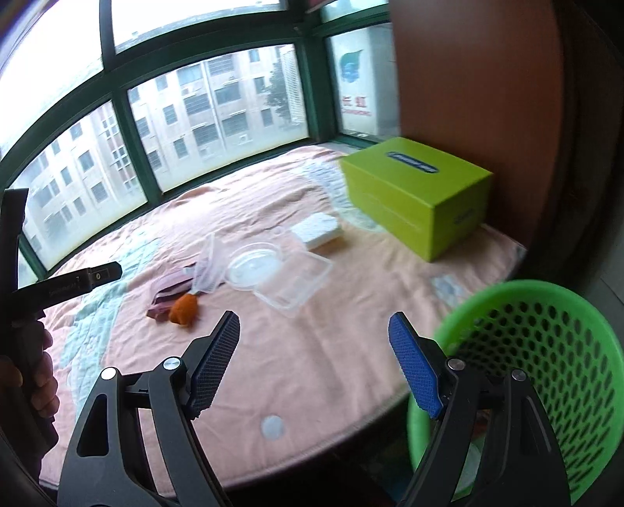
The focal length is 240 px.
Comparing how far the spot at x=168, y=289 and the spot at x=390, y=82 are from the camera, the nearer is the spot at x=168, y=289.
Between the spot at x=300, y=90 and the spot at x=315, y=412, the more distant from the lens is the spot at x=300, y=90.
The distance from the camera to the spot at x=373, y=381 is 18.7 centimetres.
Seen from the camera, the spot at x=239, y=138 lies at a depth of 70.8 centimetres.
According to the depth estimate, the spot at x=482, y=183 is 25.1 centimetres from the camera.
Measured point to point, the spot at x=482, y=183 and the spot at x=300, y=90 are 71.6 centimetres apart.
